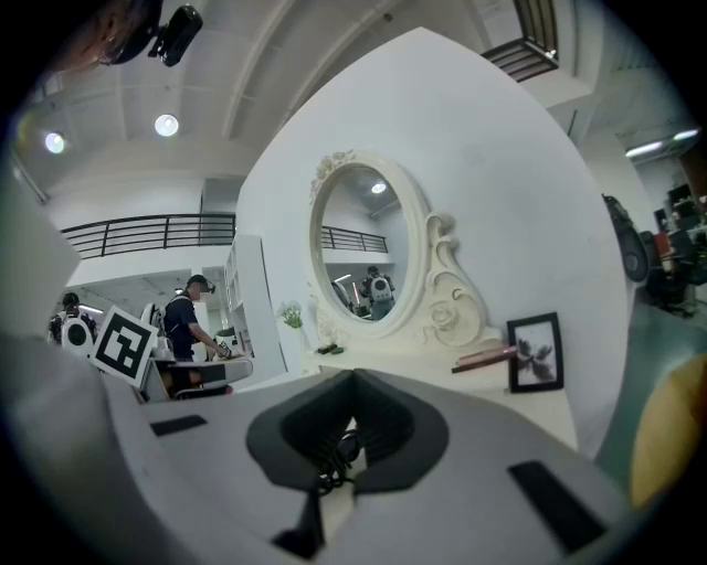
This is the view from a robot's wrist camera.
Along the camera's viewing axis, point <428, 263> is 37 cm out.
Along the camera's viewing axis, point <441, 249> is 35 cm out.
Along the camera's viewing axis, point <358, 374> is 10 cm out.
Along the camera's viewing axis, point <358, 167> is 50 cm out.
